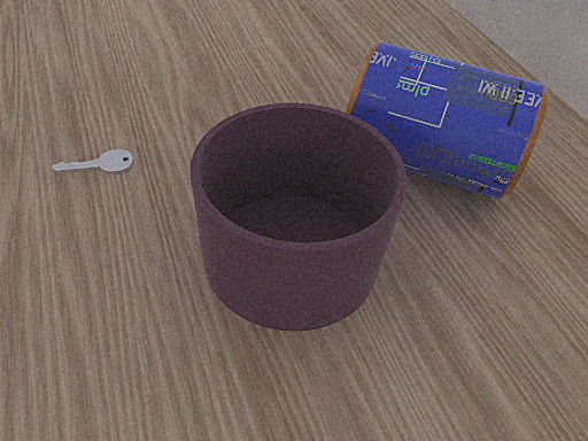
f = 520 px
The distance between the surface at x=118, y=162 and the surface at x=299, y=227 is 128 millimetres.
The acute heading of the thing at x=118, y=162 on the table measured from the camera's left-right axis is 12 degrees.
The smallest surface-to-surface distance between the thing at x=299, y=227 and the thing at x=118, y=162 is 75 millimetres.
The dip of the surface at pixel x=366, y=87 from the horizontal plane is 46 degrees.
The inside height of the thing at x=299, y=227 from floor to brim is 66 millimetres.
